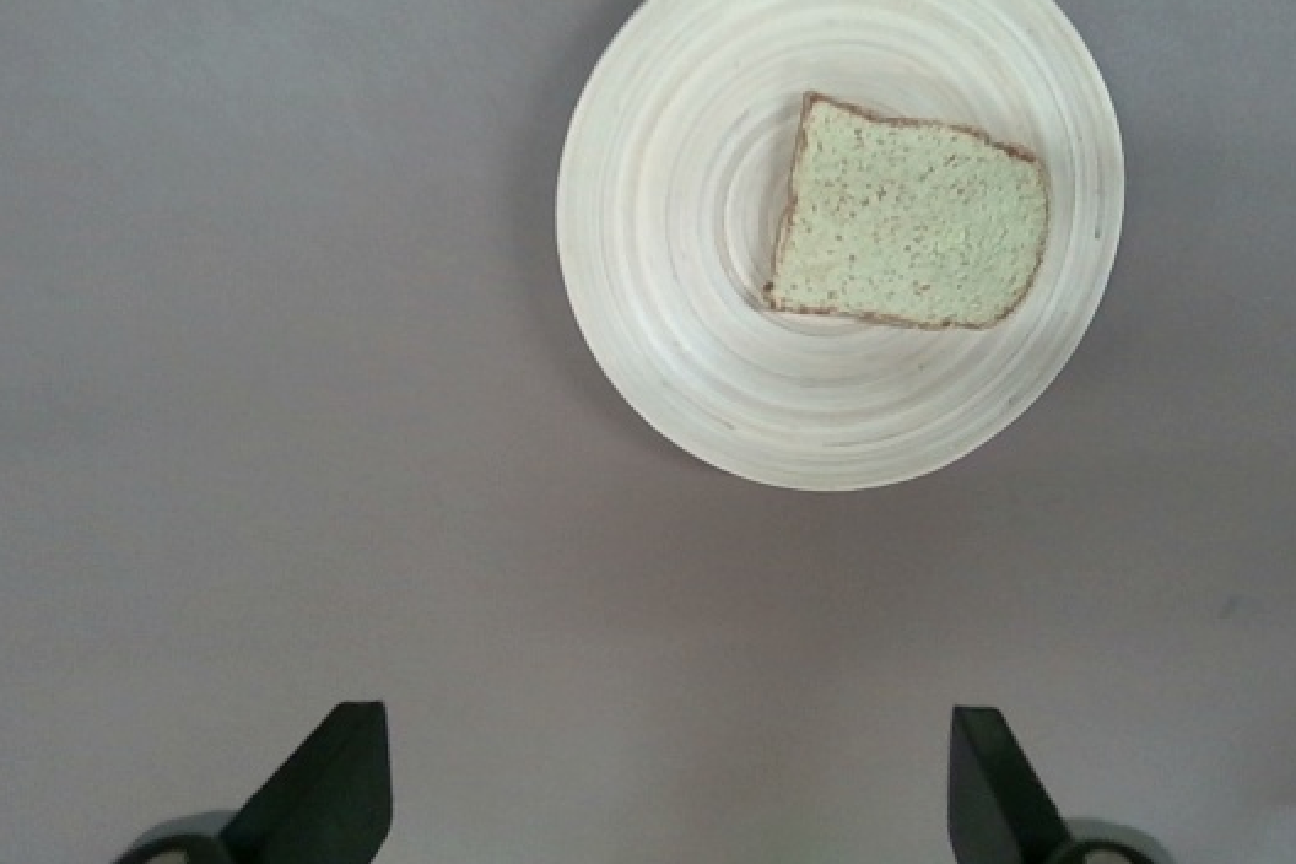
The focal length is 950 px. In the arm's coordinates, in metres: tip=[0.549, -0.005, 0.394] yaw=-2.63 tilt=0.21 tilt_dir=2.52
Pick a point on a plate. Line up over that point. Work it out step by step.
Plate: pixel (894, 13)
Going straight down, the gripper lands at: (646, 330)
Error right in the picture ≈ 0.134 m
Error up in the picture ≈ 0.162 m
Picture right, in the arm's axes = (cos(yaw), sin(yaw)) = (cos(-2.63), sin(-2.63)) = (-0.872, -0.490)
Picture up, in the arm's axes = (-sin(yaw), cos(yaw)) = (0.490, -0.872)
Move = error right × picture right + error up × picture up = 0.134 × (-0.872, -0.490) + 0.162 × (0.490, -0.872) = (-0.037, -0.207) m
Target = tip + move = (0.549, -0.005) + (-0.037, -0.207) = (0.512, -0.212) m
Length of the move = √((-0.037)² + (-0.207)²) = 0.210 m
Already lined up (within 0.02 m)? 0.210 ≥ 0.02, so no
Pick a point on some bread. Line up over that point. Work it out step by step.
Bread: pixel (914, 227)
Going straight down, the gripper lands at: (646, 330)
Error right in the picture ≈ 0.147 m
Error up in the picture ≈ 0.053 m
Picture right, in the arm's axes = (cos(yaw), sin(yaw)) = (cos(-2.63), sin(-2.63)) = (-0.872, -0.490)
Picture up, in the arm's axes = (-sin(yaw), cos(yaw)) = (0.490, -0.872)
Move = error right × picture right + error up × picture up = 0.147 × (-0.872, -0.490) + 0.053 × (0.490, -0.872) = (-0.102, -0.118) m
Target = tip + move = (0.549, -0.005) + (-0.102, -0.118) = (0.447, -0.123) m
Length of the move = √((-0.102)² + (-0.118)²) = 0.156 m
Already lined up (within 0.02 m)? 0.156 ≥ 0.02, so no
